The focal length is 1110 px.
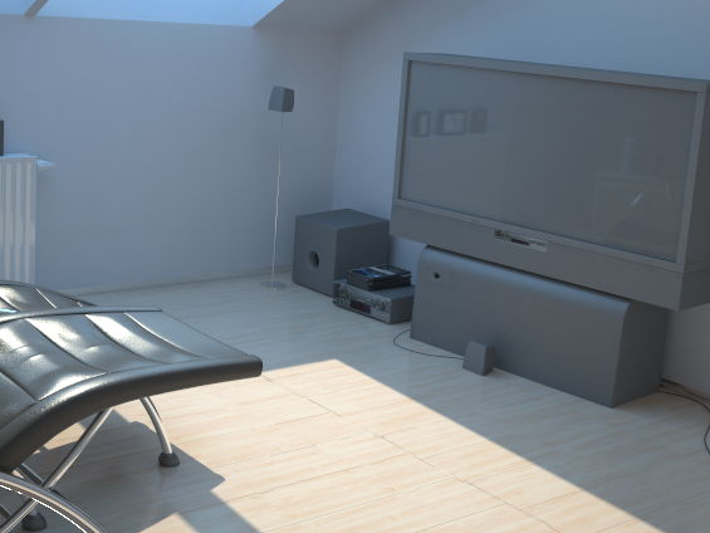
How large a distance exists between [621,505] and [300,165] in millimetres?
3505

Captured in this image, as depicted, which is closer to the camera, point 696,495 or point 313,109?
point 696,495

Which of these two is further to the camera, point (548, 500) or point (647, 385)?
point (647, 385)

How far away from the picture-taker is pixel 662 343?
5.15m

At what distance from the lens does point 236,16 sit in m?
6.38

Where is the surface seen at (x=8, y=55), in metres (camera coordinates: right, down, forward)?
(-1.75, -1.06, 5.56)

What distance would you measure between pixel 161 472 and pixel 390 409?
1.14 m

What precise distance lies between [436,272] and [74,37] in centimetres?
224

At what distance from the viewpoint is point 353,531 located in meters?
3.62

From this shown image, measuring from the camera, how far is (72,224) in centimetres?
599

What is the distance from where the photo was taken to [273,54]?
657 centimetres

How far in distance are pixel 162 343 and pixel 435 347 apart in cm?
268

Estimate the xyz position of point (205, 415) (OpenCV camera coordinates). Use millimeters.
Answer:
(-602, 597, 4507)

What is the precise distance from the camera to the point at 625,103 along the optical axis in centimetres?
477

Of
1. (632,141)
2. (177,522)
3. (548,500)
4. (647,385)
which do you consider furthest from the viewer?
(647,385)

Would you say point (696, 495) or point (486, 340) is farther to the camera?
point (486, 340)

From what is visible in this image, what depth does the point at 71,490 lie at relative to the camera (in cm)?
375

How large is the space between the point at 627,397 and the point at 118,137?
9.84ft

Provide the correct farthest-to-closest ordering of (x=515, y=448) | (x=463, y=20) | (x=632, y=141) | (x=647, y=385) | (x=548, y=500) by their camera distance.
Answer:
(x=463, y=20) > (x=647, y=385) > (x=632, y=141) > (x=515, y=448) > (x=548, y=500)

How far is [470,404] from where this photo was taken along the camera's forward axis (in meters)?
4.86

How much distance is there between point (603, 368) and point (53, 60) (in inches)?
124

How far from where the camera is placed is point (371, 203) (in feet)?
22.3

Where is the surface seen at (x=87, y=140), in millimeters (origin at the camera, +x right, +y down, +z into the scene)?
(-1435, -677, 5932)
